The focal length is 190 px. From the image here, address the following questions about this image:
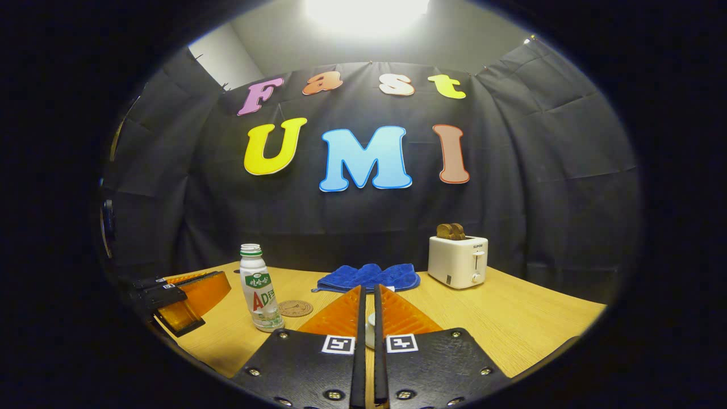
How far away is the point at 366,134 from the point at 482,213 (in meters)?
0.664

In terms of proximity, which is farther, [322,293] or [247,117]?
[247,117]

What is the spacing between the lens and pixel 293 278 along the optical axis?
0.569m

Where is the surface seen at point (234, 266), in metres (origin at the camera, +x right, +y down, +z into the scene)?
(-0.561, 0.278, 0.601)

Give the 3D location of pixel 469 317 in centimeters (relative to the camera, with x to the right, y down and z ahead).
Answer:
(20.7, 24.5, 25.7)

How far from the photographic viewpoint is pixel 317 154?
0.733m

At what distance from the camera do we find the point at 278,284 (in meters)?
0.486

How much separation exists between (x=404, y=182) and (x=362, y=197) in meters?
0.184

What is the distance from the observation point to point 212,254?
0.589m

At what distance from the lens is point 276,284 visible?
0.478 meters

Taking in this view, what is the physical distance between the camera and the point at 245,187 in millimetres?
687

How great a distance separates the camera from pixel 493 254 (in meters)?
0.636

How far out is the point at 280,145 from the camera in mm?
712

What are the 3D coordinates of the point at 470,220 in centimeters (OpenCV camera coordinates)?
(46.4, 5.9, 71.1)

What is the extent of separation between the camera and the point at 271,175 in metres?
0.707

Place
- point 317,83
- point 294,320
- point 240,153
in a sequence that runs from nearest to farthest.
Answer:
1. point 294,320
2. point 240,153
3. point 317,83

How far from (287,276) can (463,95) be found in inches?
58.10

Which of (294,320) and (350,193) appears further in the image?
(350,193)

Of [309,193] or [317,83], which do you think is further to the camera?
[317,83]

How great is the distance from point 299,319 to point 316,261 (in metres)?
0.399

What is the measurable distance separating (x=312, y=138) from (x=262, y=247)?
1.938ft

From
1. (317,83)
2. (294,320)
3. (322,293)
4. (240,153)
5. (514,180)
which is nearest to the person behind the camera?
(294,320)

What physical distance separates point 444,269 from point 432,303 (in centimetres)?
15.4
